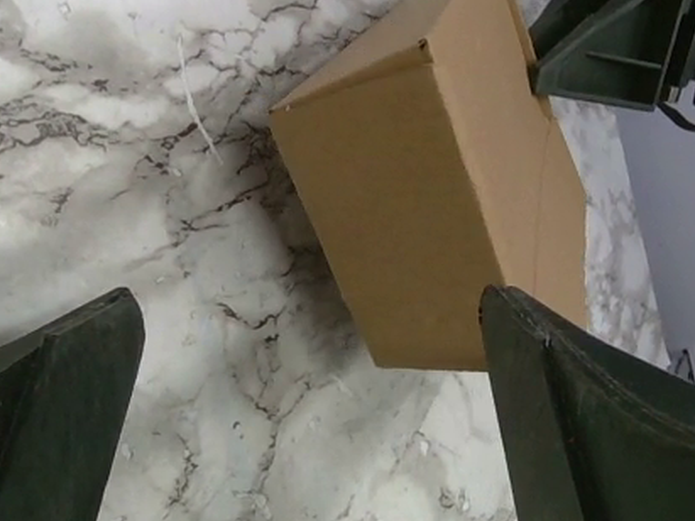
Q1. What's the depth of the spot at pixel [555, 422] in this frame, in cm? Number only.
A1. 10.4

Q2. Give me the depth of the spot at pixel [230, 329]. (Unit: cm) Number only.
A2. 21.1

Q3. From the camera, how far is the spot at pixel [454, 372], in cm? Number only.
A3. 32.5

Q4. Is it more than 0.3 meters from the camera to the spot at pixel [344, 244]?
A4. No

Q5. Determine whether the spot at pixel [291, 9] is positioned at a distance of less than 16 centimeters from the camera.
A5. No

